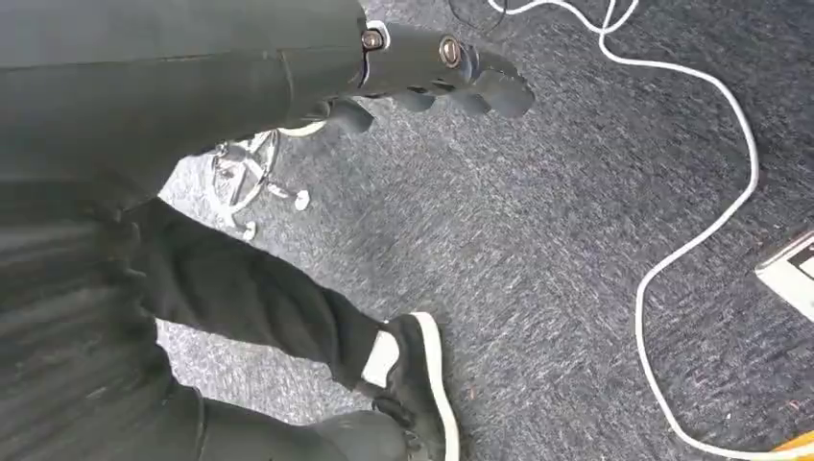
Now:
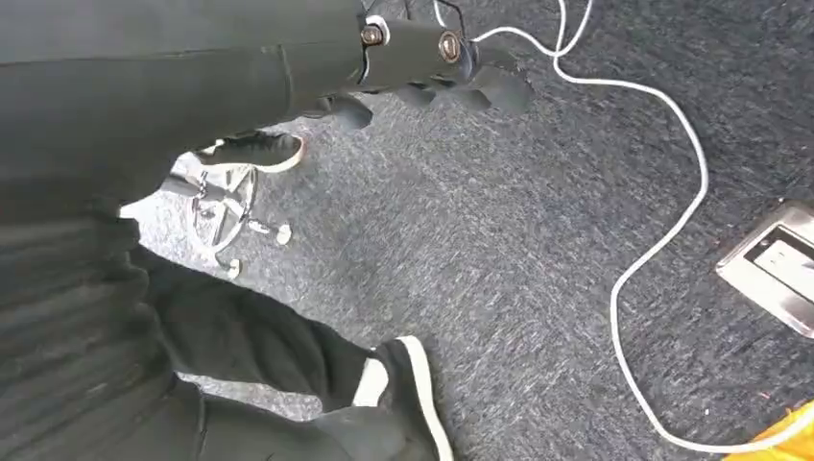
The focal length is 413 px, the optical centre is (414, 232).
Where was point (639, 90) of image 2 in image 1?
[691, 75]
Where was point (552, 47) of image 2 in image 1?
[599, 23]
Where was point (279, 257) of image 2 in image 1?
[296, 223]
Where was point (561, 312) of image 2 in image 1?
[582, 301]
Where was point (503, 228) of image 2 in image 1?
[529, 210]
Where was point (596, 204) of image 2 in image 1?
[631, 193]
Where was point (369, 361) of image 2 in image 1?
[381, 333]
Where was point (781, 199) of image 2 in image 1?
out of view
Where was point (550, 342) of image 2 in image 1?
[568, 331]
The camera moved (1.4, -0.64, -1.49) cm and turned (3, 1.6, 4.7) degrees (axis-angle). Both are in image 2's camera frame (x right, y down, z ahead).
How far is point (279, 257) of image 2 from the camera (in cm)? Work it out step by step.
Match in image 1: (296, 223)
Lens distortion: small
Without the rotation = (296, 223) rotated by (-3, -1.6, -4.7) degrees = (284, 255)
Disparity in x = 284 - 279 = 5 px, too small to triangulate
Depth by eye ≈ 78.0 cm
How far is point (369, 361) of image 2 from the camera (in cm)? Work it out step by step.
Match in image 1: (381, 333)
Lens distortion: small
Without the rotation = (381, 333) rotated by (-3, -1.6, -4.7) degrees = (378, 359)
Disparity in x = 378 - 369 = 9 px, too small to triangulate
Depth by eye ≈ 53.9 cm
